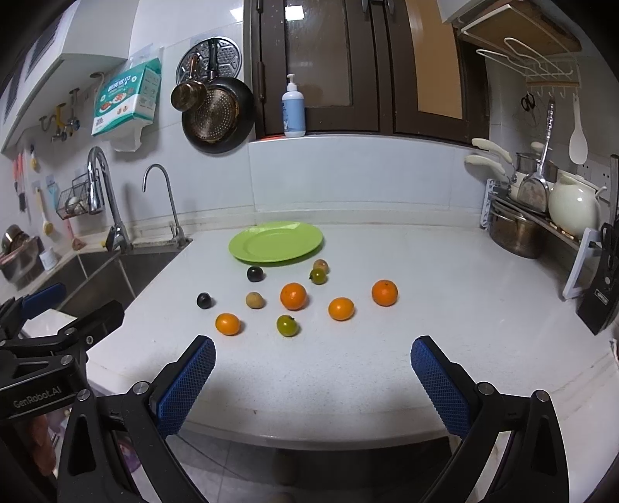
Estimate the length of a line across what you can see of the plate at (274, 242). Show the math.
Physical size ≈ 21.9 cm
Edge pixels: (228, 245), (322, 238)
Apparent size = √((322 - 228)² + (245 - 238)²) = 94 px
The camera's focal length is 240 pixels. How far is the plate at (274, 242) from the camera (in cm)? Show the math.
Depth = focal length × physical size / apparent size = 240 × 21.9 / 94 = 55.9 cm
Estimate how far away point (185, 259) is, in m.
0.53
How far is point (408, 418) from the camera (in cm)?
19.4
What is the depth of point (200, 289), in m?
0.41
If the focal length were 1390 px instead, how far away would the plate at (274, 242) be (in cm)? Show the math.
Depth = focal length × physical size / apparent size = 1390 × 21.9 / 94 = 323.8 cm
